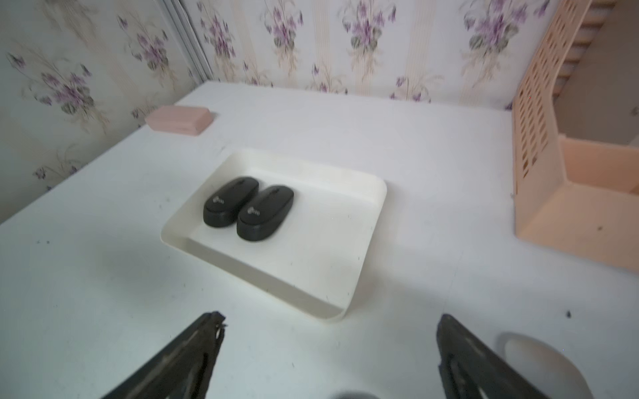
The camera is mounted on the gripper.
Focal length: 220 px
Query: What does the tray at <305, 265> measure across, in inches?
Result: 7.4 inches.
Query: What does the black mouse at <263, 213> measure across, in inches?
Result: 2.1 inches.
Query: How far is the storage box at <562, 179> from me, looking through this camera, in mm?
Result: 202 millimetres.
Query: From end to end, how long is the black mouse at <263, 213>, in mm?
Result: 94 millimetres.
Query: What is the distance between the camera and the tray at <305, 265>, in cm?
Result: 28.6 centimetres.
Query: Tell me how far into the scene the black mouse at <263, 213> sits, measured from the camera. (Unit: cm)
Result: 30.9 centimetres.
